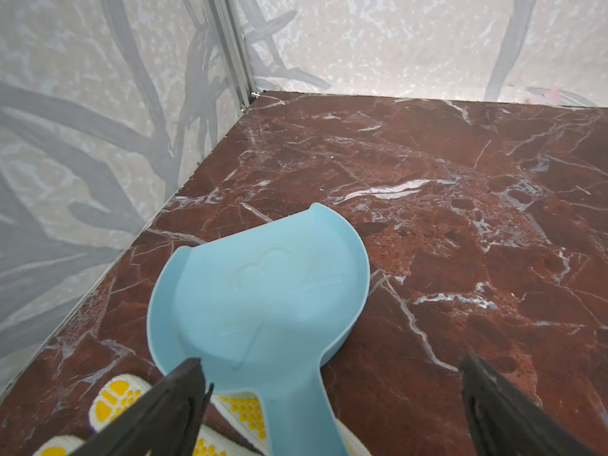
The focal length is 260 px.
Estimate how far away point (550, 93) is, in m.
0.356
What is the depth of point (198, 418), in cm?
8.6
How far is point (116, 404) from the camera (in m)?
0.147
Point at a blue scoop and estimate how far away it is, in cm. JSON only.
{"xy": [260, 290], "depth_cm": 18.9}
